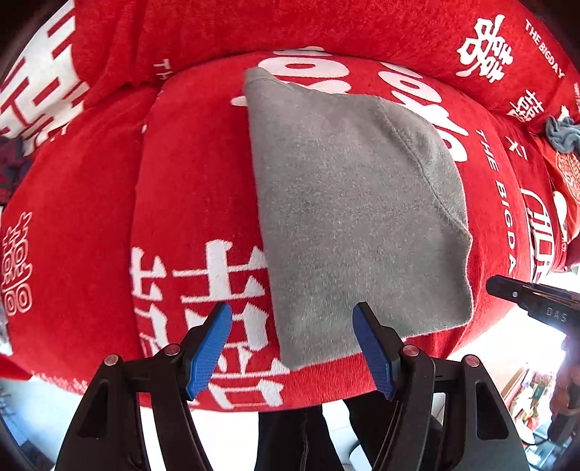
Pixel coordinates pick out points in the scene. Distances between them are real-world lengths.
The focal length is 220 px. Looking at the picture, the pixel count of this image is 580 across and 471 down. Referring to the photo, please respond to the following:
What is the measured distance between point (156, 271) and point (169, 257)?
0.077ft

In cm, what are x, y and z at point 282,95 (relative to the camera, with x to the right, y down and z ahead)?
(-0.8, -15.1, 18.7)

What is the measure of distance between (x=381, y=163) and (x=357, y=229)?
7.2 centimetres

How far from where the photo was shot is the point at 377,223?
0.181 meters

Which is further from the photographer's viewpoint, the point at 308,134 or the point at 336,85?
the point at 336,85

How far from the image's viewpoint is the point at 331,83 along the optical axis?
265 mm

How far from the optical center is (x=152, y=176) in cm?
23.7

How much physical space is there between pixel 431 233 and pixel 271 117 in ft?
0.610

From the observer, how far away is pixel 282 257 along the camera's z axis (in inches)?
6.86

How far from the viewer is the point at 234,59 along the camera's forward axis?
26.3 cm

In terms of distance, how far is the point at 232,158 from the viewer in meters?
0.230

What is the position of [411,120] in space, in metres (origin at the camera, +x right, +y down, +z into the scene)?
(0.141, -0.148, 0.203)

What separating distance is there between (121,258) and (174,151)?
0.152m

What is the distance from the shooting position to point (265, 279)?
212mm

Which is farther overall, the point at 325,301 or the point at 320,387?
the point at 320,387

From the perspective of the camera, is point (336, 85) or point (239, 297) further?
point (336, 85)

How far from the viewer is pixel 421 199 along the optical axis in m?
0.188

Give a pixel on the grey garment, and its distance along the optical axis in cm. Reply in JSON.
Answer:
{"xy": [355, 217], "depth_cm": 17.8}
